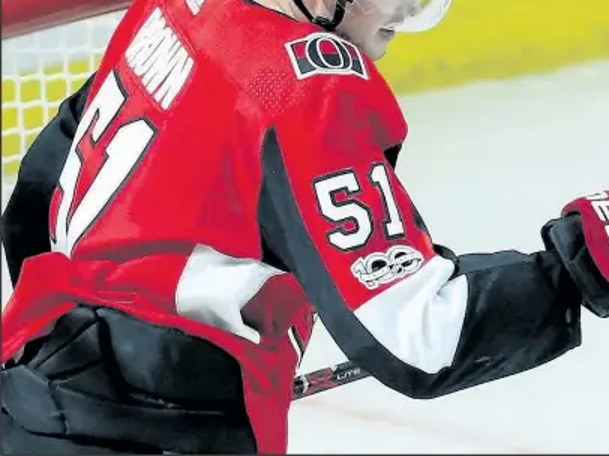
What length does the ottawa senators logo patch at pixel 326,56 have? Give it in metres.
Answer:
0.10 metres
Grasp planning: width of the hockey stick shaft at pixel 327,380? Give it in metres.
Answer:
0.03 metres
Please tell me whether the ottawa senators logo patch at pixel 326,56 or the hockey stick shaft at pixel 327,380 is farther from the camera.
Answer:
The hockey stick shaft
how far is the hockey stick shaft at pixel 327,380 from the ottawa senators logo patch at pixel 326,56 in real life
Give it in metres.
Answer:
0.71 metres
